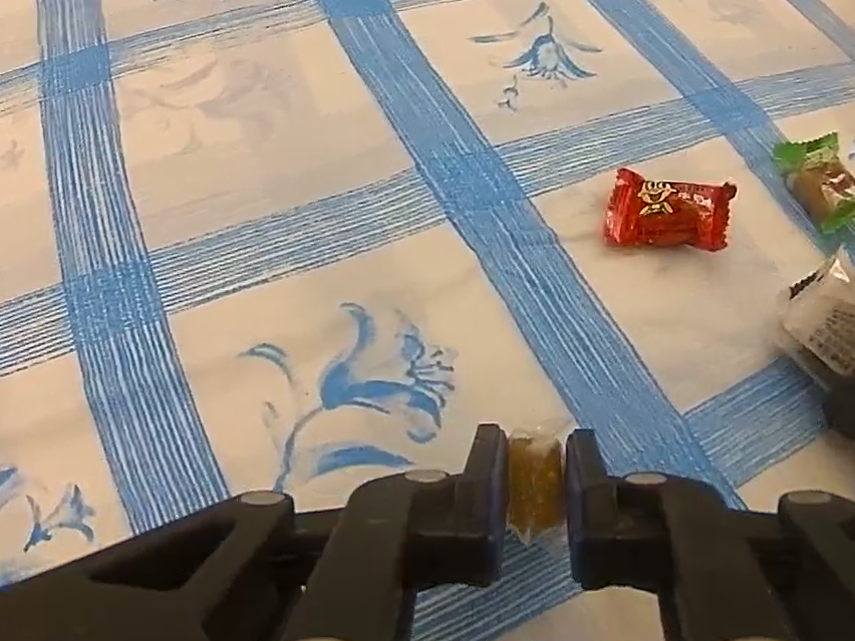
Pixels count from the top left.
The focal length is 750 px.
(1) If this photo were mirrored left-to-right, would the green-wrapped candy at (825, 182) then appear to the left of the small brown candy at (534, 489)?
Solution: yes
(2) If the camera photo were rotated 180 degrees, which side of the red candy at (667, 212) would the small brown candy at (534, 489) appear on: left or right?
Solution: right
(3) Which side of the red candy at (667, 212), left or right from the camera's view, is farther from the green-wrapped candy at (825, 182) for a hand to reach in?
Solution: left
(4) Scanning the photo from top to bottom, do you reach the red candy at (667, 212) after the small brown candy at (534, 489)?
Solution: no
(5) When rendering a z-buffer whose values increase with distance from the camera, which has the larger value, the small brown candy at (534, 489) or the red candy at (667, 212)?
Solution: the red candy
